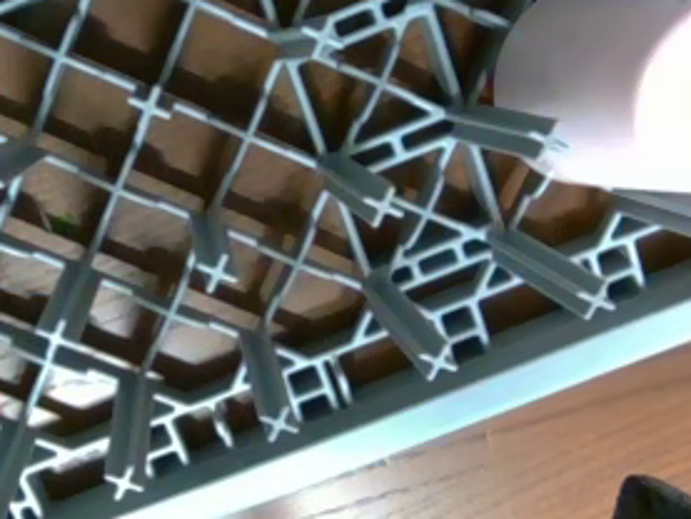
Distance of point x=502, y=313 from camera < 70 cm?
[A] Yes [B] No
[A]
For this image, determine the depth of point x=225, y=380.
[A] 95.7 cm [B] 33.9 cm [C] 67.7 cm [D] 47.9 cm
[B]
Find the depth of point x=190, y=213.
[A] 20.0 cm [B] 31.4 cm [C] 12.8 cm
[B]
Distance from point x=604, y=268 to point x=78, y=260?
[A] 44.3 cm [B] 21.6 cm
[B]
